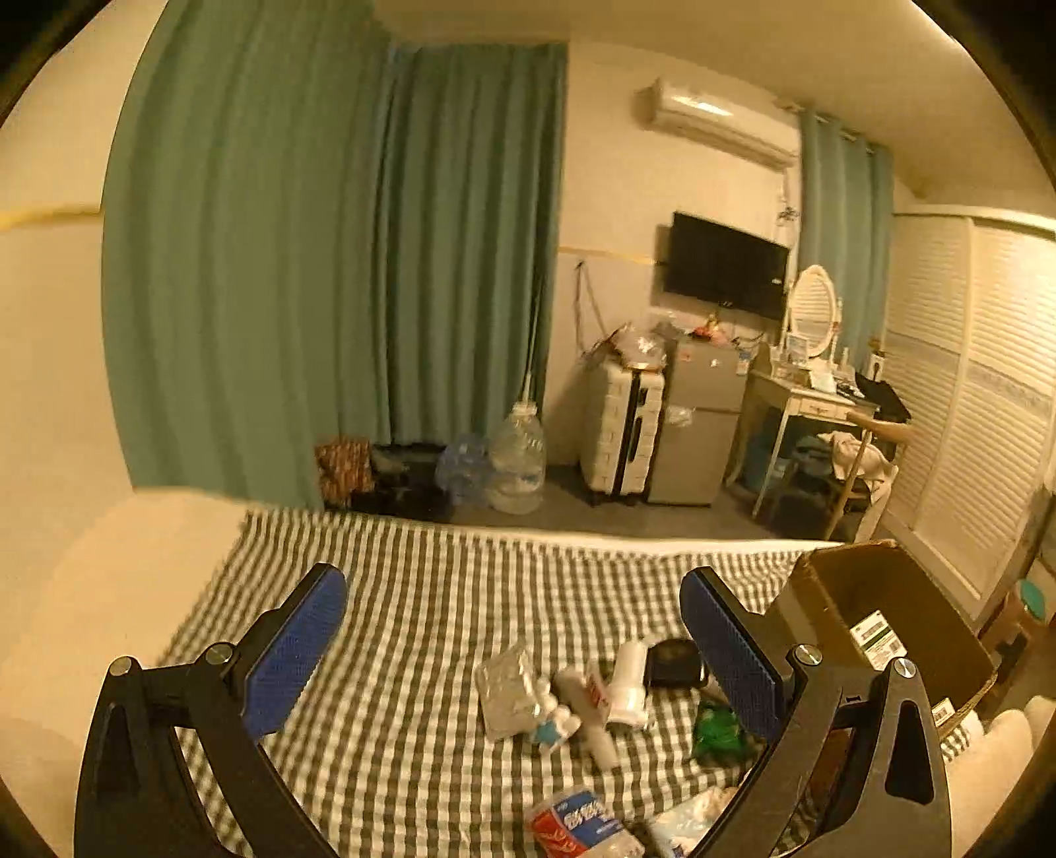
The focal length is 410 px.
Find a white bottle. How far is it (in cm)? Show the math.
Location: (519, 445)
Edges: (513, 513), (522, 400)
Size in pixels = √((522 − 513)² + (513 − 400)²) = 113 px
True size ≈ 47.2 cm
Distance from the camera = focal length × true size / size in pixels = 410 × 47.2 / 113 = 171.3 cm
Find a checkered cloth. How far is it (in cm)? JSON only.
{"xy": [383, 752], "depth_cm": 28.0}
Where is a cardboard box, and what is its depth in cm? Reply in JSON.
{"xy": [830, 573], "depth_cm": 35.5}
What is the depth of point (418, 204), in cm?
172.7
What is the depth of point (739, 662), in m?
0.075
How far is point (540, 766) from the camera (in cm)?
28.7
